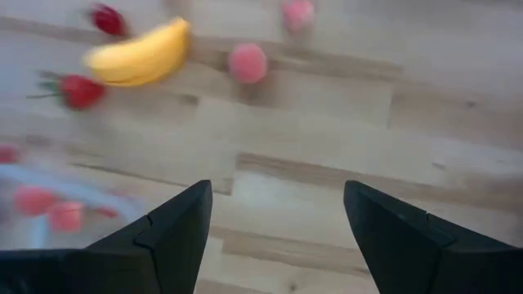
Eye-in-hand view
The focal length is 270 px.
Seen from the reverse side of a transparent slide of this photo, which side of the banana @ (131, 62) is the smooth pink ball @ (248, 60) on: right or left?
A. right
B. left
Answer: B
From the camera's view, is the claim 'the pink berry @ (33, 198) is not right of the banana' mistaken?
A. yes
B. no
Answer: B
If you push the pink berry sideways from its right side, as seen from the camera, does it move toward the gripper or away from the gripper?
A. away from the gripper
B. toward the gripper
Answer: A
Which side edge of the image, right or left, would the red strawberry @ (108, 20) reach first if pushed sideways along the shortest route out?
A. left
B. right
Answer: A
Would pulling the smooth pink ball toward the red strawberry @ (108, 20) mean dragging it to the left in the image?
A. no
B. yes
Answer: B
